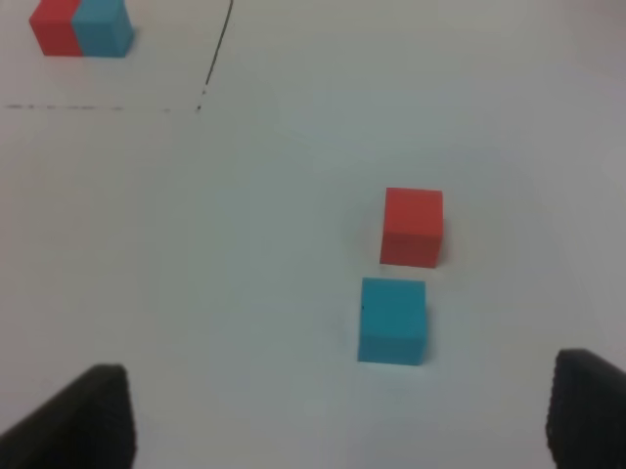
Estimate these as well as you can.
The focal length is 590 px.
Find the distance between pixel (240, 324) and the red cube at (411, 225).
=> approx. 13.0 cm
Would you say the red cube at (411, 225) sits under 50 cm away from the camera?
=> yep
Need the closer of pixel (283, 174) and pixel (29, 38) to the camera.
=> pixel (283, 174)
